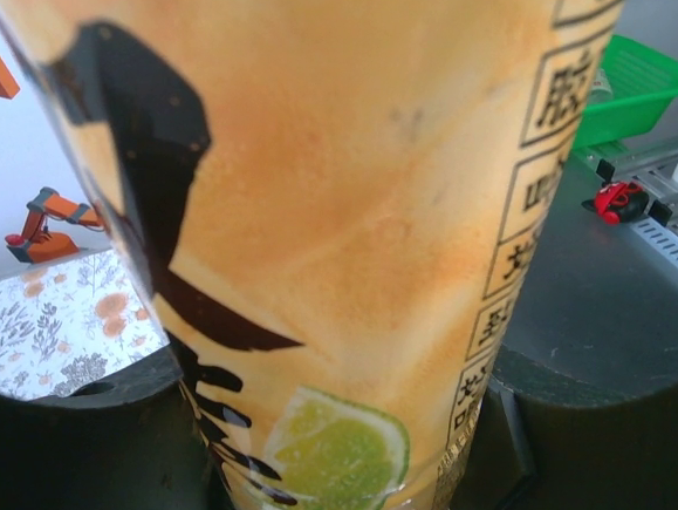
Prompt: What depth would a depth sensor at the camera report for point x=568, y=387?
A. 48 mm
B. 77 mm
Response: B.

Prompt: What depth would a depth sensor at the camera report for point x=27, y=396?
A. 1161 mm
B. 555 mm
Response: B.

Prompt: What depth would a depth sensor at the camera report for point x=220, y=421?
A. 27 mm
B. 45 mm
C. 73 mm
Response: C.

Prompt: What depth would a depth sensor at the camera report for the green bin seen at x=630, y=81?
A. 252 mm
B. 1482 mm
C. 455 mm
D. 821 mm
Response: D.

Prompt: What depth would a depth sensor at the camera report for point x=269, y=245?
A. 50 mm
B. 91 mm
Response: A.

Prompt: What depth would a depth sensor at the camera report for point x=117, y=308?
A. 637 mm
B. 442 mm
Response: A.

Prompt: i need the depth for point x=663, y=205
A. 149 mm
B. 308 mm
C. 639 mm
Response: C.

